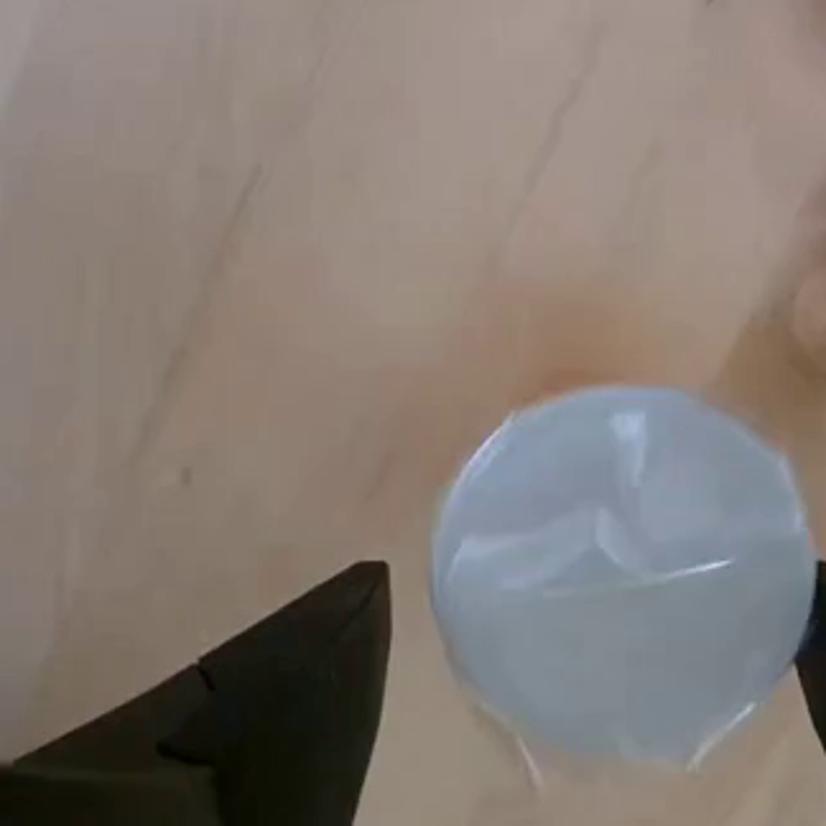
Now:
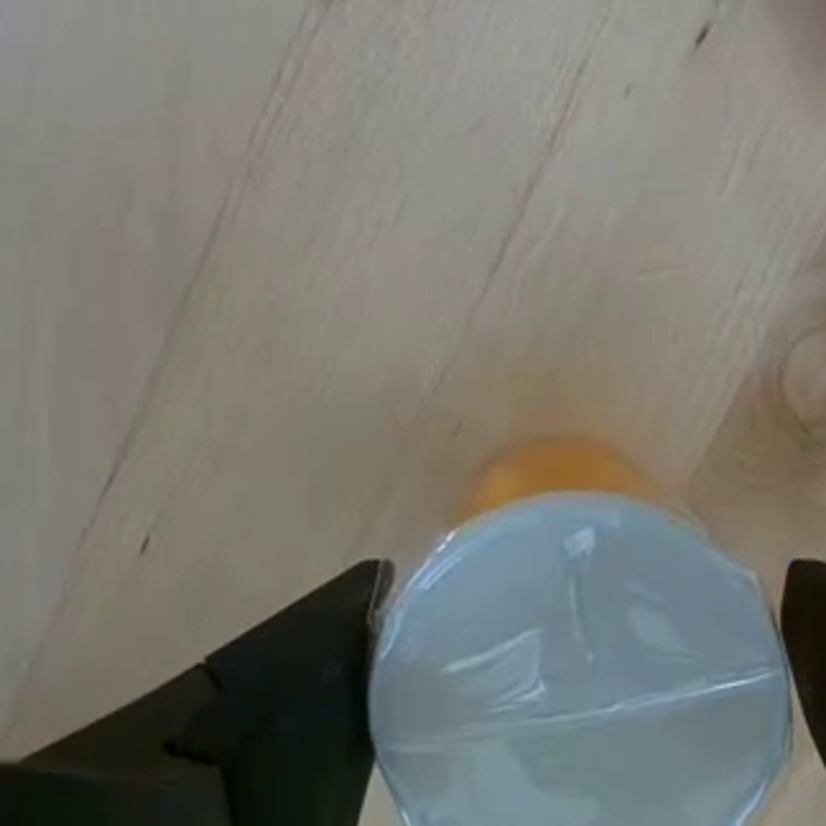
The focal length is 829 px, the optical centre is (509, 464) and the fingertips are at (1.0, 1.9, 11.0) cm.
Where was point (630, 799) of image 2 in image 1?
[671, 666]
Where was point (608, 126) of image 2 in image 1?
[622, 82]
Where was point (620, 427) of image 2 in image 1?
[633, 367]
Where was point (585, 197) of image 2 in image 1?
[601, 150]
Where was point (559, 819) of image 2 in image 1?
[605, 684]
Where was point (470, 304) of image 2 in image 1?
[492, 251]
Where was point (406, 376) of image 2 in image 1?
[428, 329]
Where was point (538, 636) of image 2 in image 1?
[583, 515]
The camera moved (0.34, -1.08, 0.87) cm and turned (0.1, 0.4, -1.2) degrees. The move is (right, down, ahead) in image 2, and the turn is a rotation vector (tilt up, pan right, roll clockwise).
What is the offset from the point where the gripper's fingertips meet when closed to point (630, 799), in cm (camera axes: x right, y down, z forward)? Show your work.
Same point in image 1: (671, 666)
Lens distortion: small
Corrected for the turn = (671, 666) rotated by (-0.1, -0.4, 1.2) degrees = (661, 671)
Shift in y = 671 − 799 = -128 px
Pixels from centre = 671 − 464 = 207 px
Depth = (focal length × move down − pixels from centre × move ahead) ÷ shift = (829 × (-1.08) − 207 × 0.87) ÷ (-128) = (-895.32 − 180.09) ÷ (-128) = -1075.41 ÷ (-128) = 8.4 cm
Right of the camera = (x − centre x) × depth ÷ focal length = (630 − 509) × 8.4 ÷ 829 = 1.2 cm
Down from the camera = (y − centre y) × depth ÷ focal length = (799 − 464) × 8.4 ÷ 829 = 3.4 cm
From the fingertips = (right, down, depth) − fingertips = (1.2, 3.4, 8.4) − (1.0, 1.9, 11.0) = (0.2, 1.5, -2.6) cm
Is that point where the fingertips would close? maybe
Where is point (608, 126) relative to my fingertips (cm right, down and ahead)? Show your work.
Same point in image 1: (622, 82)
Lens distortion: small
Corrected for the turn = (622, 82) rotated by (-0.1, -0.4, 1.2) degrees = (624, 87)
Shift in y = 87 − 126 = -39 px
Pixels from centre = 87 − 464 = -377 px
Depth = (focal length × move down − pixels from centre × move ahead) ÷ shift = (829 × (-1.08) − (-377) × 0.87) ÷ (-39) = (-895.32 − (-327.99)) ÷ (-39) = -567.33 ÷ (-39) = 14.5 cm
Right of the camera = (x − centre x) × depth ÷ focal length = (608 − 509) × 14.5 ÷ 829 = 1.7 cm
Down from the camera = (y − centre y) × depth ÷ focal length = (126 − 464) × 14.5 ÷ 829 = -5.9 cm
From the fingertips = (right, down, depth) − fingertips = (1.7, -5.9, 14.5) − (1.0, 1.9, 11.0) = (0.7, -7.8, 3.5) cm
Is that point where the fingertips would close? no
